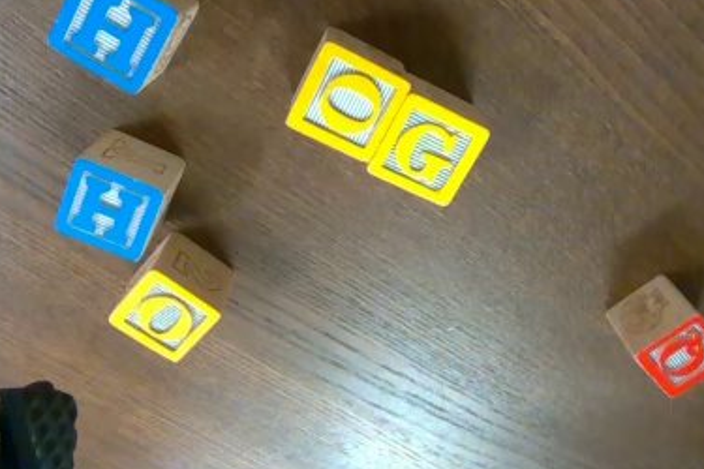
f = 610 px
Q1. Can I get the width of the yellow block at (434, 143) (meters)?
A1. About 0.03 m.

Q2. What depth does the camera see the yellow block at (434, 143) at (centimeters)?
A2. About 20 cm.

